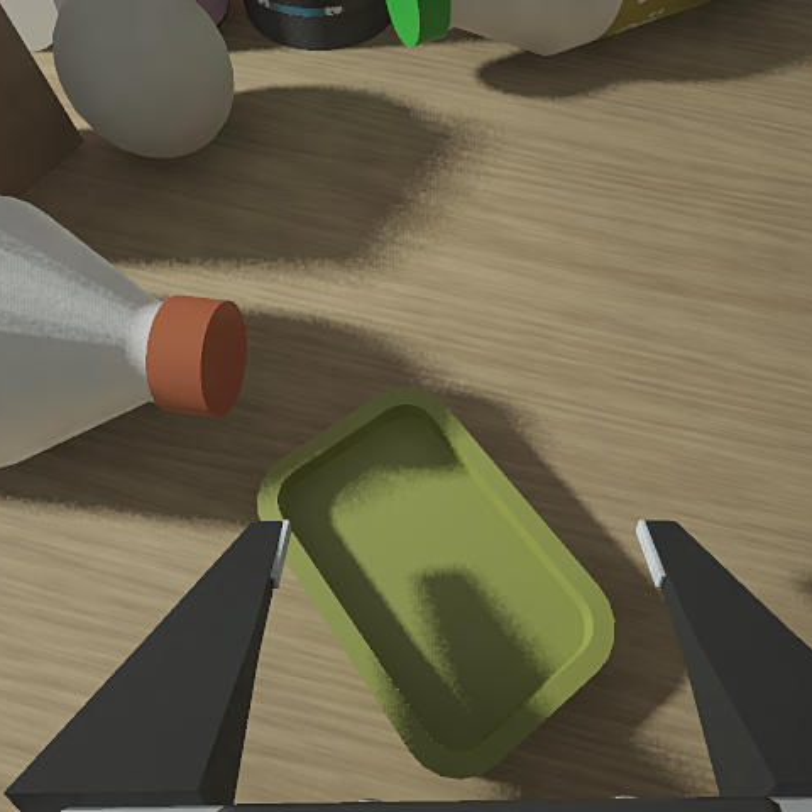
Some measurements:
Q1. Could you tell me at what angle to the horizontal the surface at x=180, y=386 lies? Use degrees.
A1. about 59 degrees

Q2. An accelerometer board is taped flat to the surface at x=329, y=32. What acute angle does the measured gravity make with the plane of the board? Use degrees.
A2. about 0 degrees

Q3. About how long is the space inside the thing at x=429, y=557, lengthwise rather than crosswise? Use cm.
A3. about 8.1 centimeters

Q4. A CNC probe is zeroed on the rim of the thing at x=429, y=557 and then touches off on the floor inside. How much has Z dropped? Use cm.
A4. about 0.8 centimeters

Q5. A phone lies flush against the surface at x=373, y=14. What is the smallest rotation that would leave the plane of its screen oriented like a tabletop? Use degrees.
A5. about 90 degrees

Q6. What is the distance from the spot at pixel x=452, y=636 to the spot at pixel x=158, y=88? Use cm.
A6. about 18.9 centimeters

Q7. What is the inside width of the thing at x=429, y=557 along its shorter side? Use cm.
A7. about 4.9 centimeters

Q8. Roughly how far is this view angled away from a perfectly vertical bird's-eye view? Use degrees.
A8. about 26 degrees

